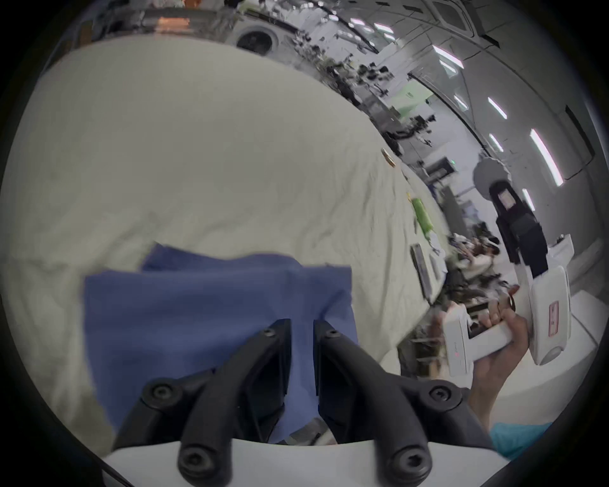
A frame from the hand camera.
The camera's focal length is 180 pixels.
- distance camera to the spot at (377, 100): 3.67m
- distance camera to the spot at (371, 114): 4.74m
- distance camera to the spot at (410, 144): 3.90m
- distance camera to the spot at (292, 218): 0.23m
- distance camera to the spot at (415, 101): 3.32m
